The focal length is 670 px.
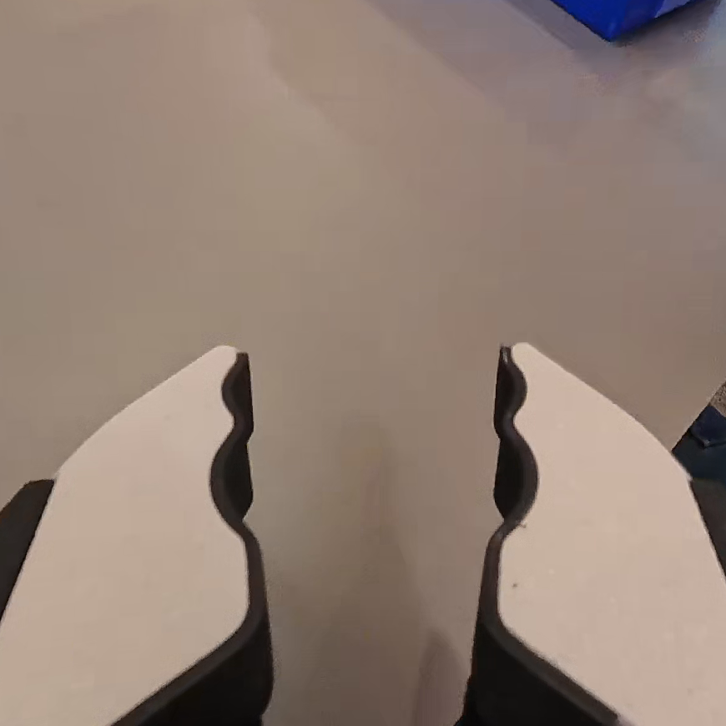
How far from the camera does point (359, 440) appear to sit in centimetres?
21.2

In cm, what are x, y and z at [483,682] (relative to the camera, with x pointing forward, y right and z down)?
(7.4, 1.4, 3.7)

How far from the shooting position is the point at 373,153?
0.295 metres

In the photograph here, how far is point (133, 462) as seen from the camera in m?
0.095

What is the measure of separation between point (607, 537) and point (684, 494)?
1.5 cm

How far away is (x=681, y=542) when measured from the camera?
0.079m

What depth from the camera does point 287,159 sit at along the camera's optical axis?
28.0cm

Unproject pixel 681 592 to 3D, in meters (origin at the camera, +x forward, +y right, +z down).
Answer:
(0.073, 0.036, 0.026)

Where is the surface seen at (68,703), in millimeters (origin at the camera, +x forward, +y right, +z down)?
(63, -28, 33)

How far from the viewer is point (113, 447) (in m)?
0.098

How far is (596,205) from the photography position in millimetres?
313

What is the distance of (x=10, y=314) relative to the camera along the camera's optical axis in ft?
0.687

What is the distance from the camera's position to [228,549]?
0.080 meters
